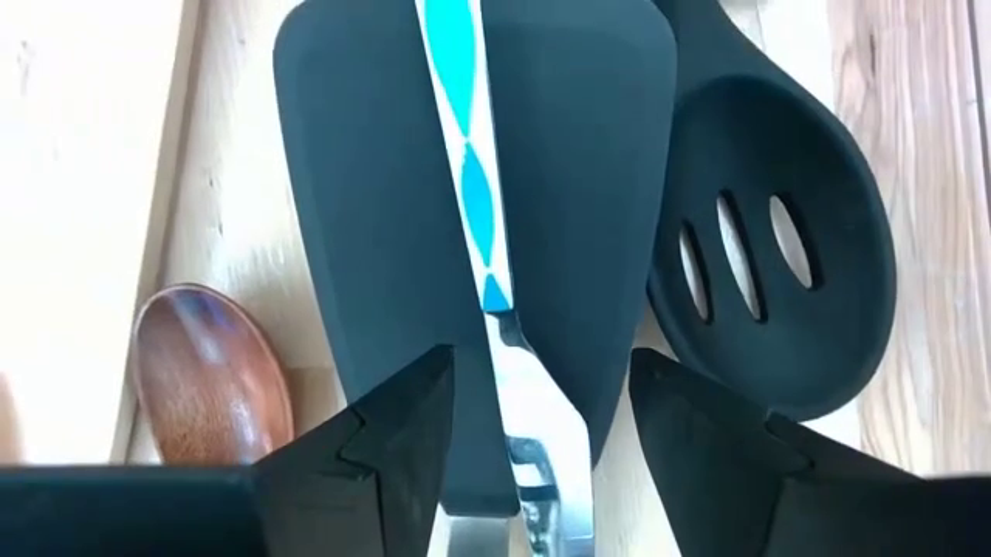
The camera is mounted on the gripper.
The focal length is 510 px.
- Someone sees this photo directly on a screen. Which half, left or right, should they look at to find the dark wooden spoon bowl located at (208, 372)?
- left
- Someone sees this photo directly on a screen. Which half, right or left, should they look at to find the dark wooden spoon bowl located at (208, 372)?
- left
